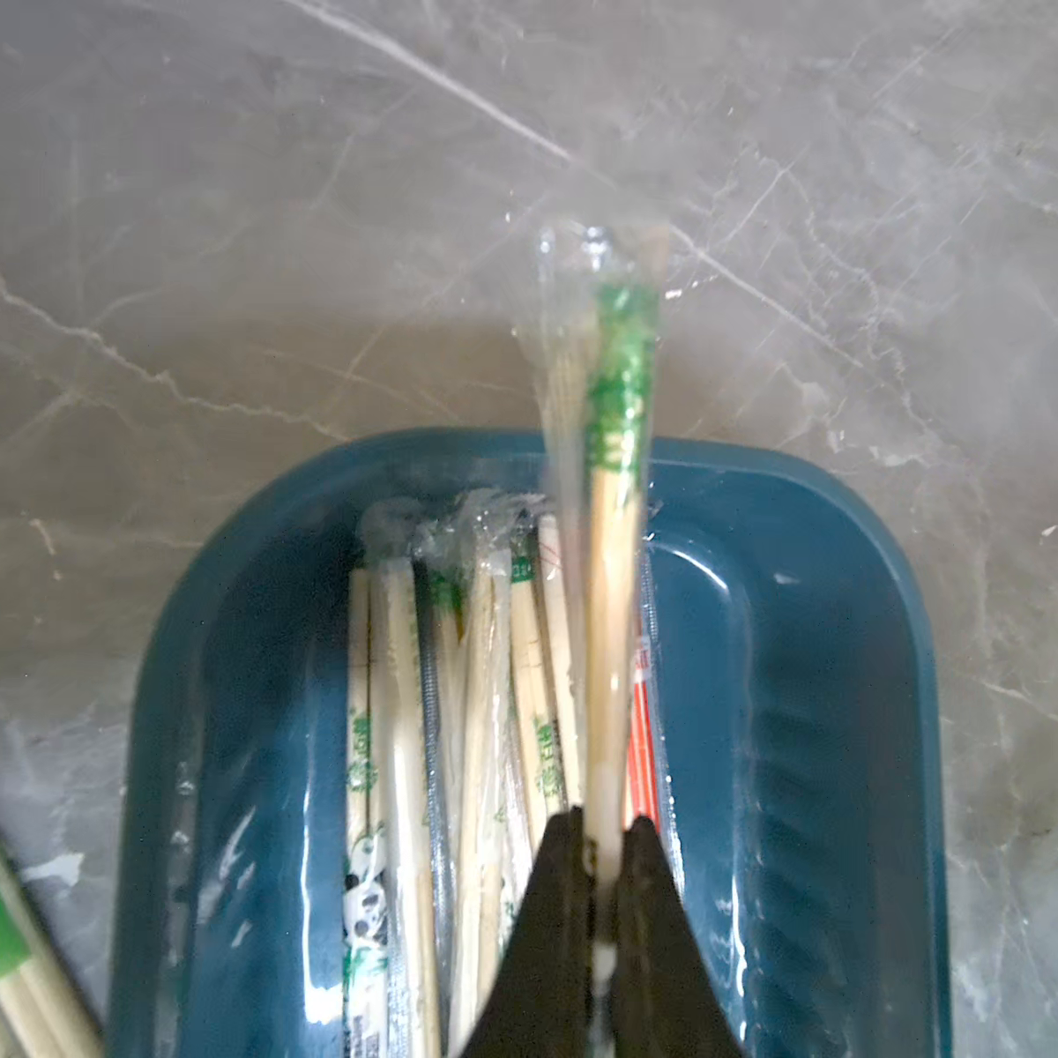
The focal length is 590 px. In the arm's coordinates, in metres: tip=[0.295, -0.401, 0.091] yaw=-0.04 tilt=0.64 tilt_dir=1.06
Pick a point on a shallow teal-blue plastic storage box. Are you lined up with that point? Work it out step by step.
Shallow teal-blue plastic storage box: at (793, 648)
Going straight down, the gripper lands at: (513, 746)
Error right in the image ≈ 0.082 m
Error up in the image ≈ 0.021 m
Image right, in the arm's axes = (cos(yaw), sin(yaw)) = (cos(-0.04), sin(-0.04)) = (0.999, -0.040)
Image up, in the arm's axes = (-sin(yaw), cos(yaw)) = (0.040, 0.999)
Move = error right × image right + error up × image up = 0.082 × (0.999, -0.040) + 0.021 × (0.040, 0.999) = (0.083, 0.018) m
Target = tip + move = (0.295, -0.401) + (0.083, 0.018) = (0.378, -0.383) m
Length of the move = √(0.083² + 0.018²) = 0.085 m
Lined up (within 0.02 m)? 0.085 ≥ 0.02, so no
